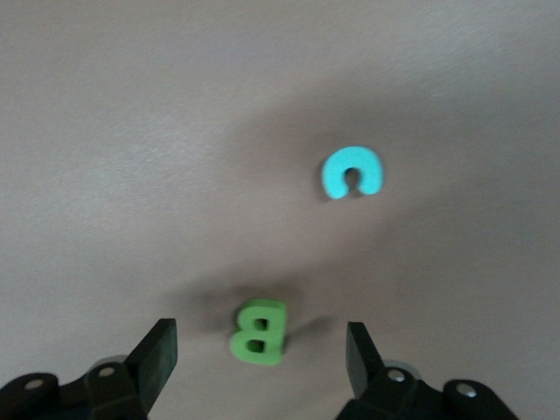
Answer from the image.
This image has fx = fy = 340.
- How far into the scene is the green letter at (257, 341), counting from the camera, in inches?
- 6.9 inches or so.
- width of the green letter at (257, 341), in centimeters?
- About 2.4 centimeters across.
